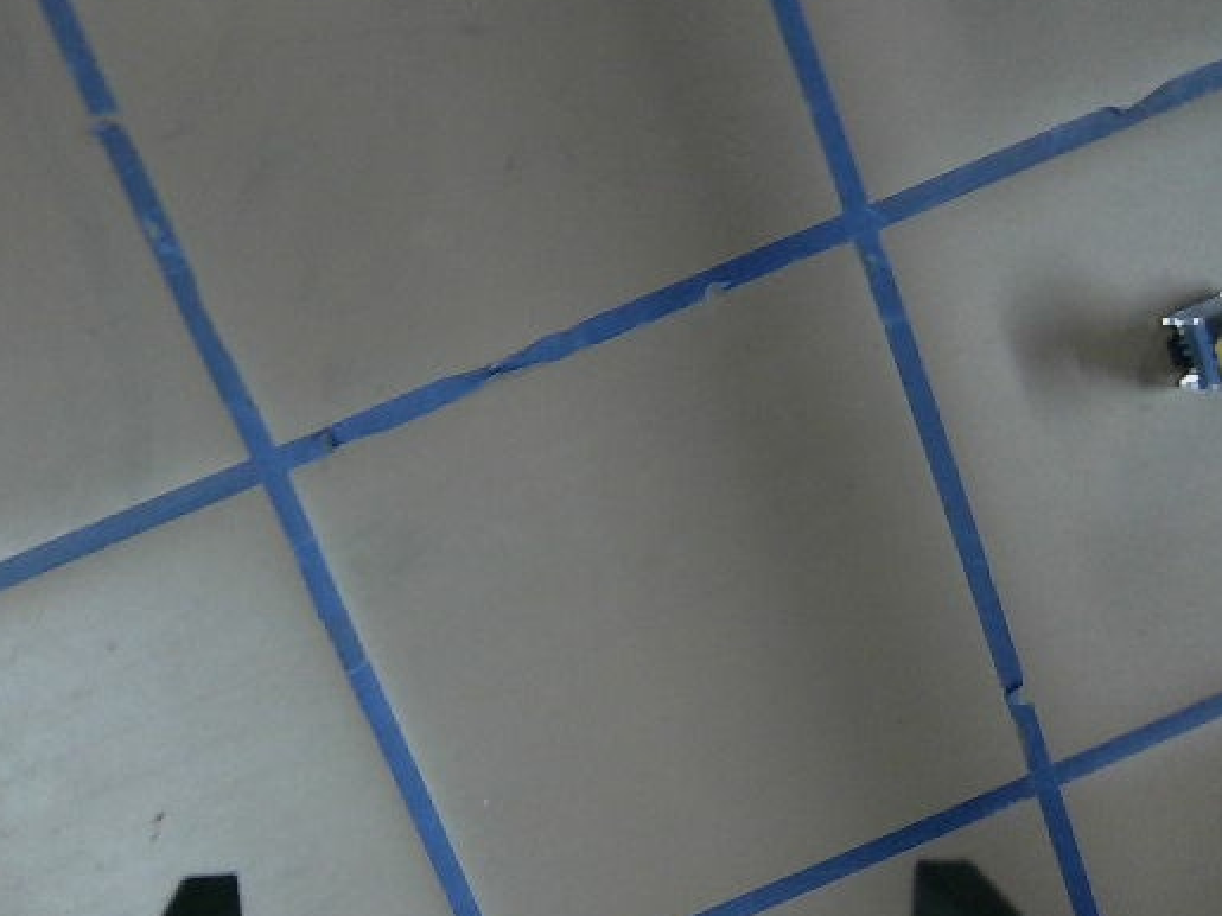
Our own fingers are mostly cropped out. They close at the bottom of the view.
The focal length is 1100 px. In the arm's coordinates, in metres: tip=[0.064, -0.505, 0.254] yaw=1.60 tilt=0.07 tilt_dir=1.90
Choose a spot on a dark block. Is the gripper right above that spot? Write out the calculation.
Dark block: pixel (1206, 347)
Going straight down, the gripper lands at: (473, 586)
Offset right in the picture ≈ 0.275 m
Offset up in the picture ≈ 0.084 m
Picture right, in the arm's axes = (cos(yaw), sin(yaw)) = (cos(1.60), sin(1.60)) = (-0.029, 1.000)
Picture up, in the arm's axes = (-sin(yaw), cos(yaw)) = (-1.000, -0.029)
Move = offset right × picture right + offset up × picture up = 0.275 × (-0.029, 1.000) + 0.084 × (-1.000, -0.029) = (-0.092, 0.273) m
New position = tip + move = (0.064, -0.505) + (-0.092, 0.273) = (-0.028, -0.232) m
Length of the move = √((-0.092)² + 0.273²) = 0.288 m
Lined up (within 0.02 m)? 0.288 ≥ 0.02, so no
